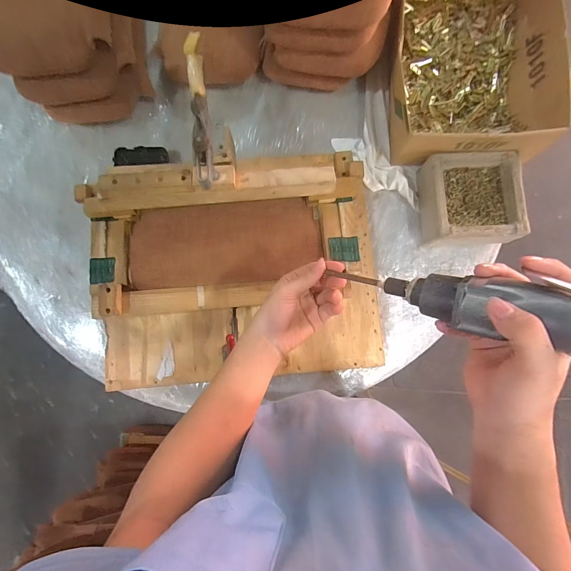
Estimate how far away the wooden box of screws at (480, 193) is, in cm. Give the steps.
Edge pixels: (418, 197), (525, 197)
Physical size ≈ 21.3 cm
Size in pixels = 525 − 418 = 107 px
Focal length ≈ 320 px
Depth = focal length × physical size ÷ size in pixels = 320 × 21.3 ÷ 107 = 63.7 cm
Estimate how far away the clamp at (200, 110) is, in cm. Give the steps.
Edge pixels: (188, 33), (207, 189)
Physical size ≈ 24.6 cm
Size in pixels = √((207 − 188)² + (189 − 33)²) = 157 px
Depth = focal length × physical size ÷ size in pixels = 320 × 24.6 ÷ 157 = 50.1 cm
